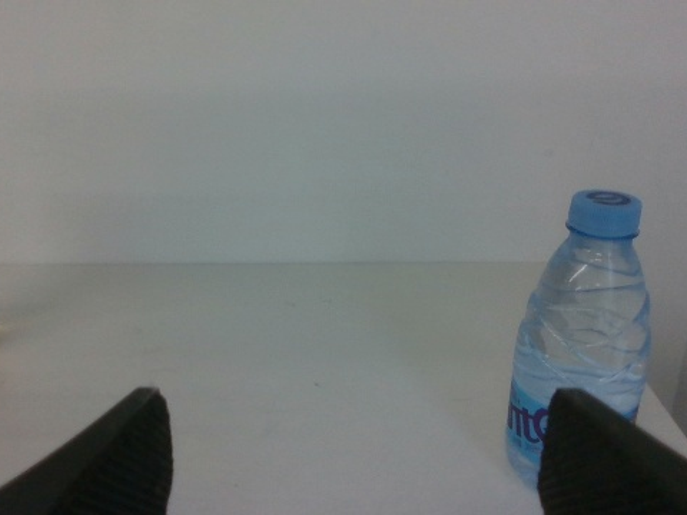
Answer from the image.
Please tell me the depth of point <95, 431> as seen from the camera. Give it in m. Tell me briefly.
Point <95, 431> lies at roughly 0.095 metres from the camera.
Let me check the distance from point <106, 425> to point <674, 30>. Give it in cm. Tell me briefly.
As the crow flies, point <106, 425> to point <674, 30> is 61.4 centimetres.
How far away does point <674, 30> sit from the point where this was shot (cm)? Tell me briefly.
From where the picture was taken, point <674, 30> is about 57.2 centimetres away.
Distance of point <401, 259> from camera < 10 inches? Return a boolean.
false
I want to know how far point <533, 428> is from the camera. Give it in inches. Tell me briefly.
Point <533, 428> appears at a camera distance of 13.7 inches.
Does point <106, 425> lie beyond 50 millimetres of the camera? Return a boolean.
true
